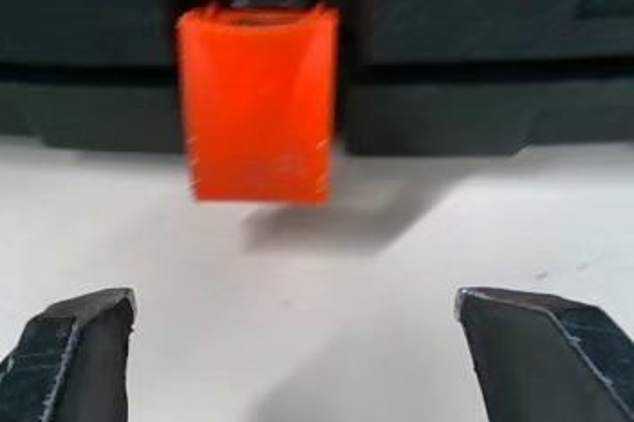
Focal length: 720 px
The orange latch — how wide is it in reality?
0.026 m

